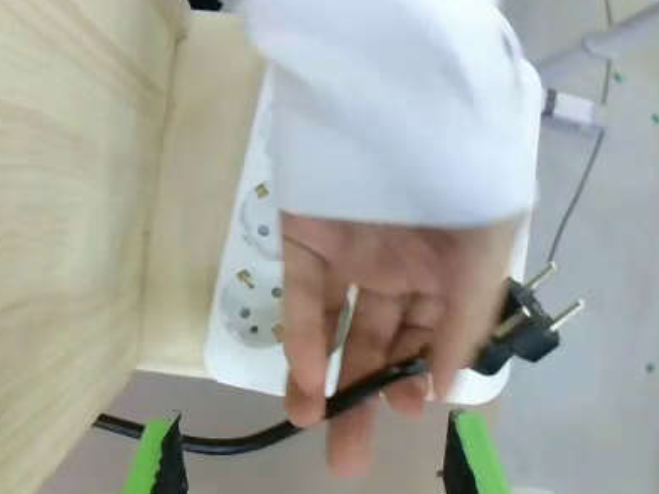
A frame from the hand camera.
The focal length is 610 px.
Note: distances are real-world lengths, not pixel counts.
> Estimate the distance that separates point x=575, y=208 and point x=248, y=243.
Looks like 122cm.
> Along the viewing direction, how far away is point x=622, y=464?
Maybe 138cm.
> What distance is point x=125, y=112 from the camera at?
Looks like 24cm.
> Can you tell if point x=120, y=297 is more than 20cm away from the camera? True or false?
True.
